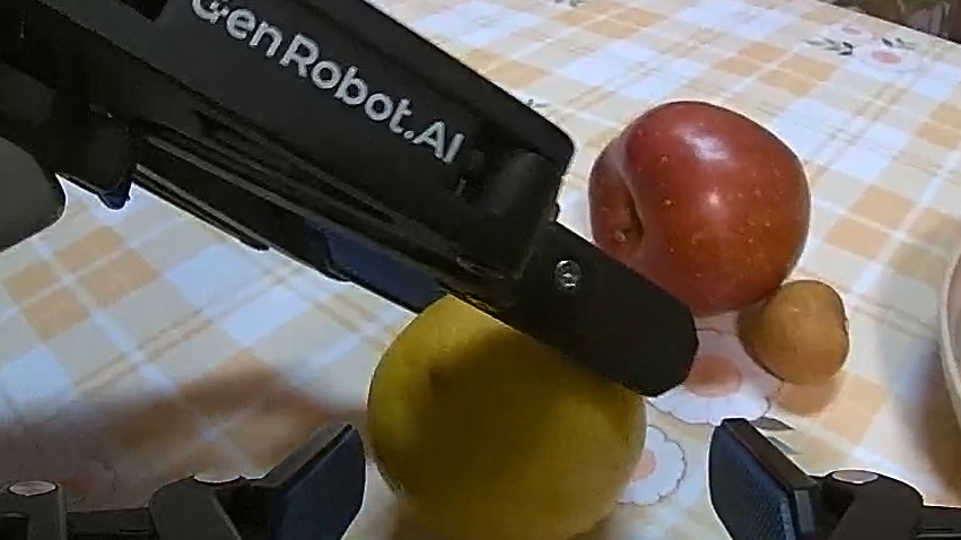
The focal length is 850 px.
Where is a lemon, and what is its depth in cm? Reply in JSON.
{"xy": [491, 435], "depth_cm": 14.5}
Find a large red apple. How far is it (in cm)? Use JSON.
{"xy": [698, 196], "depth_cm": 21.1}
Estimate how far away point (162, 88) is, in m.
0.083
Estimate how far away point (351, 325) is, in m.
0.247
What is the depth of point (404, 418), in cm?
14.9
